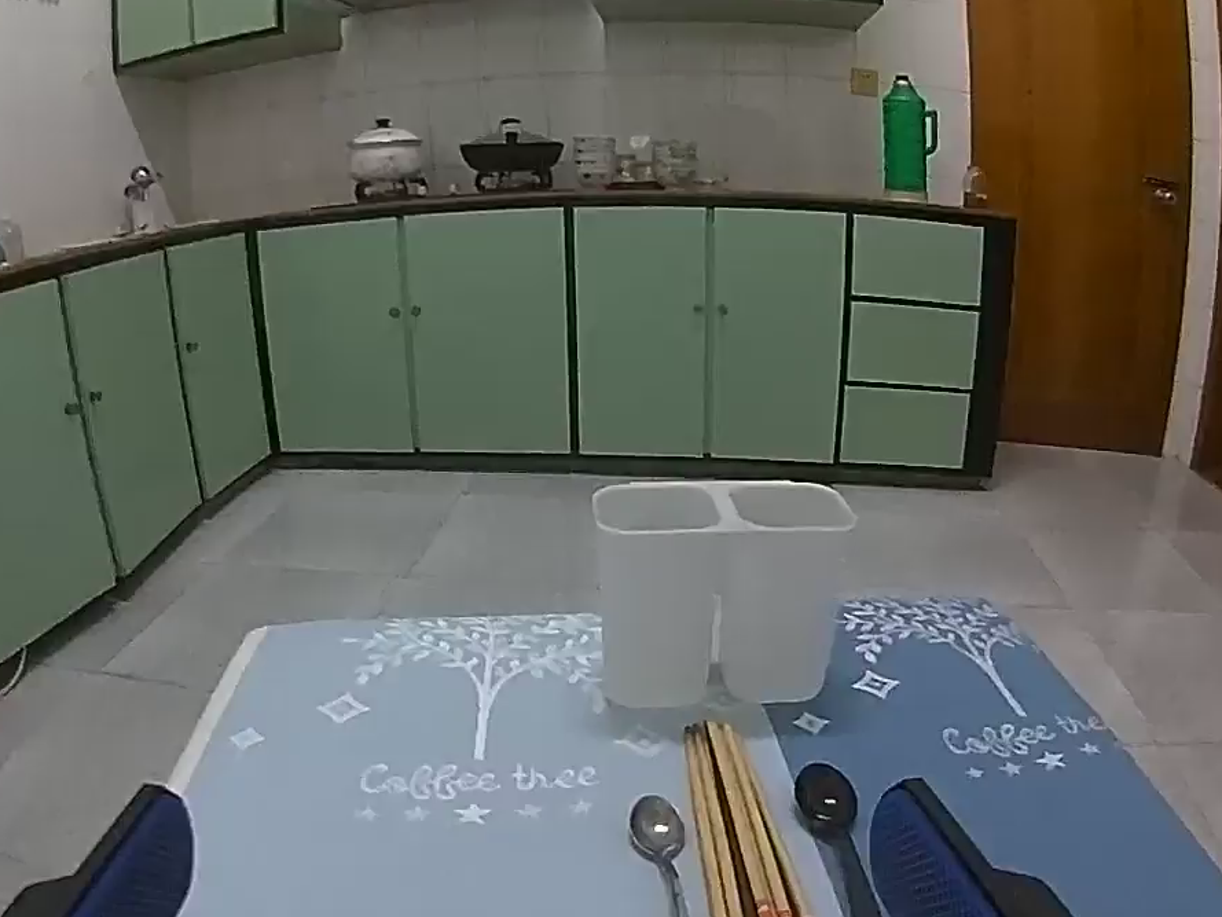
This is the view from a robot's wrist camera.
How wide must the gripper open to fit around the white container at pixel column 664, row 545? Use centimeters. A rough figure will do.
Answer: 7 centimeters.
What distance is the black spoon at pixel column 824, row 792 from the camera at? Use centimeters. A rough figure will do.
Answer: 41 centimeters.
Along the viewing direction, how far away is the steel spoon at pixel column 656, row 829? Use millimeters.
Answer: 404 millimeters.
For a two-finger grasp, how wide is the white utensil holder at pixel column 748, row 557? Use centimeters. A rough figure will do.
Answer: 14 centimeters.
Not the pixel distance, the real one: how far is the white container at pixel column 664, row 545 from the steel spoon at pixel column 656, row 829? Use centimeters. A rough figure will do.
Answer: 15 centimeters.
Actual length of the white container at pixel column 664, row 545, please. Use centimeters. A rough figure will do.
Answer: 14 centimeters.
